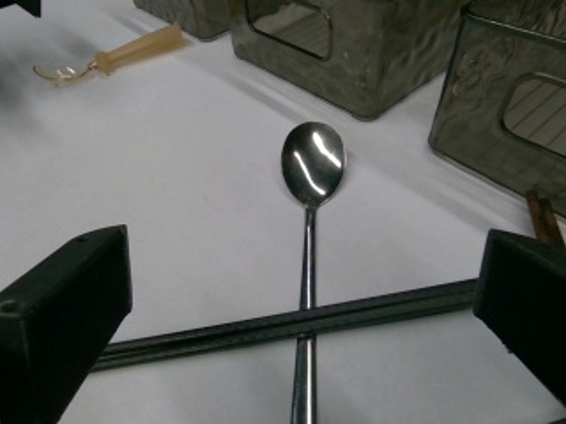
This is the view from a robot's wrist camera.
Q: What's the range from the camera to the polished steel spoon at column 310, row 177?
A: roughly 0.211 metres
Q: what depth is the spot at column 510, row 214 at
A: roughly 0.196 metres
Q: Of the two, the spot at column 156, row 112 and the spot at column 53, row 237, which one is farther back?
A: the spot at column 156, row 112
